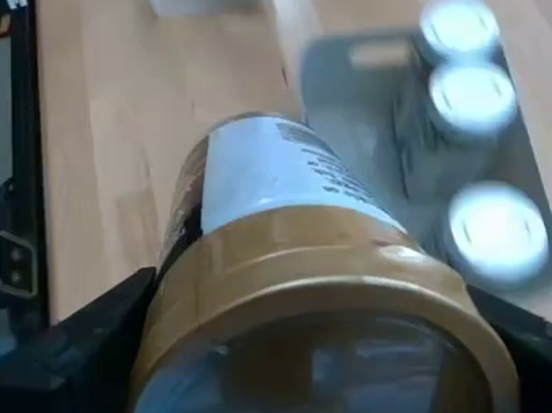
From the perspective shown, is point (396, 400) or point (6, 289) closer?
point (396, 400)

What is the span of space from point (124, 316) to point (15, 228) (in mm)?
333

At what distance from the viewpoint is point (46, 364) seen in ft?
0.190

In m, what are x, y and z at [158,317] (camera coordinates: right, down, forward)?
(-0.019, 0.018, 0.070)

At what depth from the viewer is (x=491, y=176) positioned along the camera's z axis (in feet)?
0.993

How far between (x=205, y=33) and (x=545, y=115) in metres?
0.307

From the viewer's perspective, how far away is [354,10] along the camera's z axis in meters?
0.428

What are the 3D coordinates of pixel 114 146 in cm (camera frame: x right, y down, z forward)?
(-14.4, -5.3, 38.5)

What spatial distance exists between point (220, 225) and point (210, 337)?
0.91 inches

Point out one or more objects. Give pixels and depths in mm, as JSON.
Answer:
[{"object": "round tan-ended jar", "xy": [313, 282], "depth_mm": 59}]

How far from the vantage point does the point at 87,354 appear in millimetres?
62

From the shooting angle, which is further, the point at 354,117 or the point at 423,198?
the point at 354,117

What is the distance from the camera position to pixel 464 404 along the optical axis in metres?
0.073

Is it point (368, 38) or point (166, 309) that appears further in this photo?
point (368, 38)

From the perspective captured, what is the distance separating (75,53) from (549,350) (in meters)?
0.474

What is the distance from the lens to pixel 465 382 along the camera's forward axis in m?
0.072

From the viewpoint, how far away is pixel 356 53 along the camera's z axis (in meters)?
0.335

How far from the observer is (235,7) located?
1.444 ft
